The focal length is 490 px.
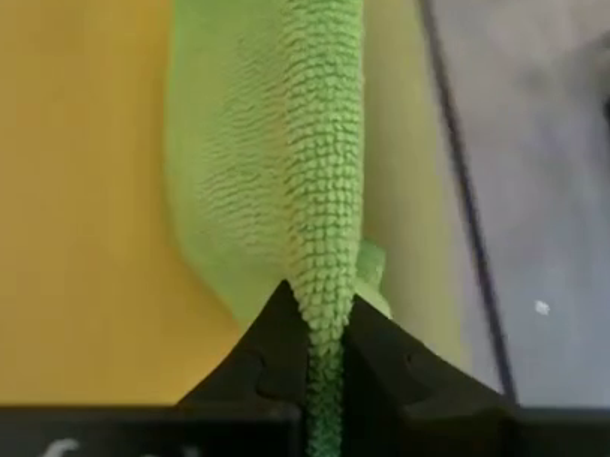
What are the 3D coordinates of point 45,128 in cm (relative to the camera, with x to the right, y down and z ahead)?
(-8.5, -3.3, 15.1)

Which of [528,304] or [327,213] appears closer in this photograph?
[327,213]

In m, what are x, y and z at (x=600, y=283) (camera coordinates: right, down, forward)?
(1.159, 0.220, 2.027)

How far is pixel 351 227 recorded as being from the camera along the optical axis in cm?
9.5

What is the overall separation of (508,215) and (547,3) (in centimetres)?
109.9

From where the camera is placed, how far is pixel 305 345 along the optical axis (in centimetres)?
7.7

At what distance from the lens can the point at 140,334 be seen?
156 mm

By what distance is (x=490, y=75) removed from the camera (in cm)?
187.7

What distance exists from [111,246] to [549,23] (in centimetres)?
249.2

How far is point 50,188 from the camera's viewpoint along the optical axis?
0.488ft

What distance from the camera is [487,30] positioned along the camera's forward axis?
1923 mm

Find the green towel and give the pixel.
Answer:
(293,138)

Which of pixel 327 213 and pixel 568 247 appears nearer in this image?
pixel 327 213

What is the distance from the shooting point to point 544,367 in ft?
5.739

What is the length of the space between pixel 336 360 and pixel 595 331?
7.251 ft

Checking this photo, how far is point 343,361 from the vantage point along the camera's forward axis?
71mm

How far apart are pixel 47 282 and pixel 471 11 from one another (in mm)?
2067

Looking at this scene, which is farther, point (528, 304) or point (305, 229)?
point (528, 304)
